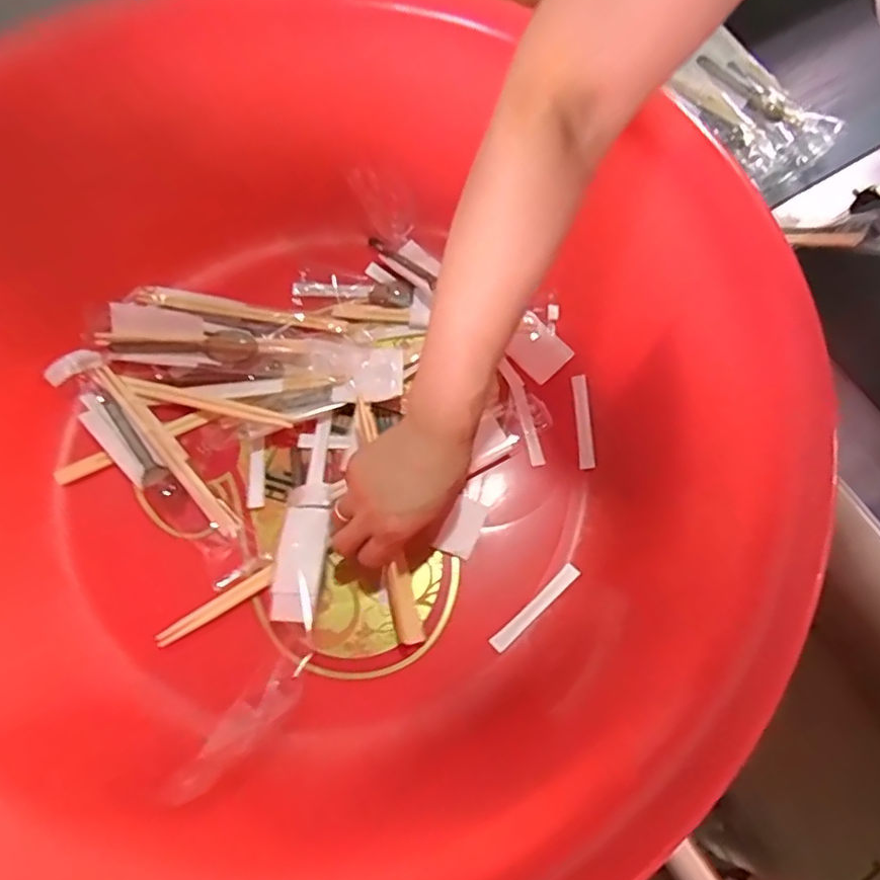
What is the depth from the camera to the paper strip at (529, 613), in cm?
48.3
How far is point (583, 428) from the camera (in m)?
0.54
